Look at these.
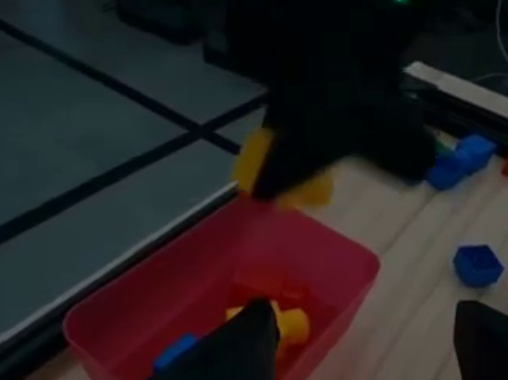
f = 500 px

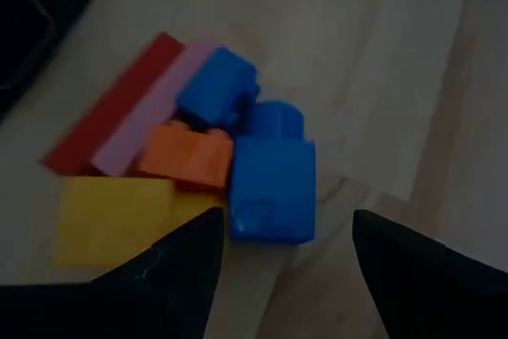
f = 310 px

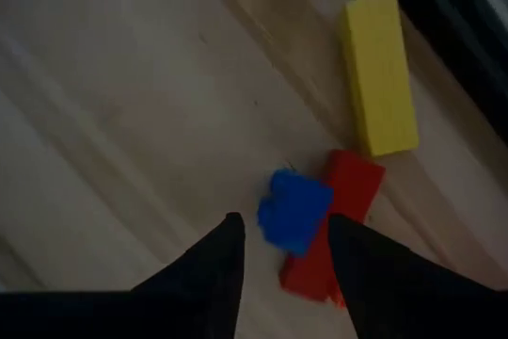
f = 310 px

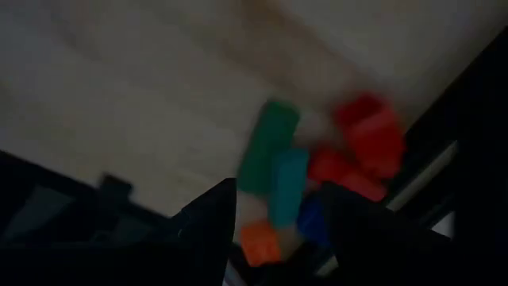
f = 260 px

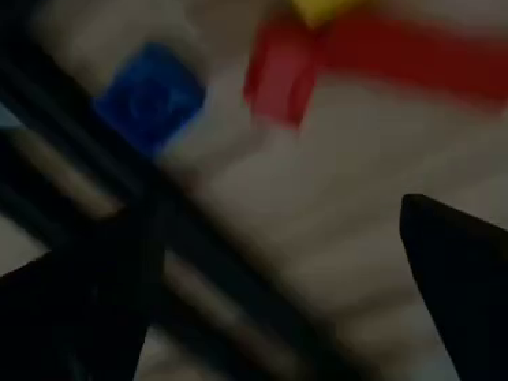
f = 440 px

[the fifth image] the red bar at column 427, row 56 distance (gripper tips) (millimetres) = 88
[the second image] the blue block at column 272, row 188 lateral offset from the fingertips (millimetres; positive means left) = +7
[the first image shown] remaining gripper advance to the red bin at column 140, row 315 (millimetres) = 218
